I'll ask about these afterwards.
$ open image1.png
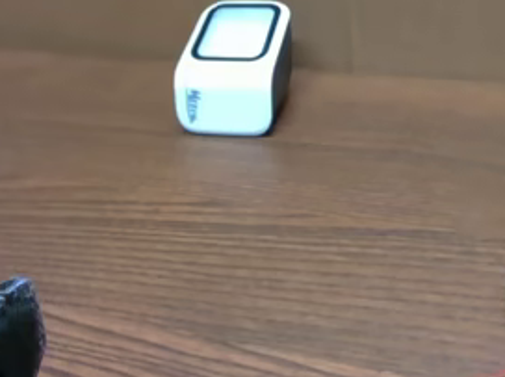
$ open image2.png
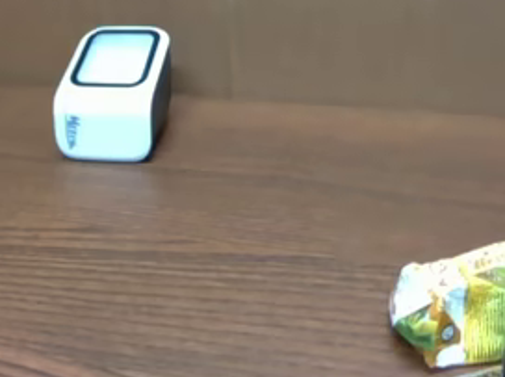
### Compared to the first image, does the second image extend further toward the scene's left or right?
right

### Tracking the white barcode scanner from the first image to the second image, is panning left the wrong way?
no

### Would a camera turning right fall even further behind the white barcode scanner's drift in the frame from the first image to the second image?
yes

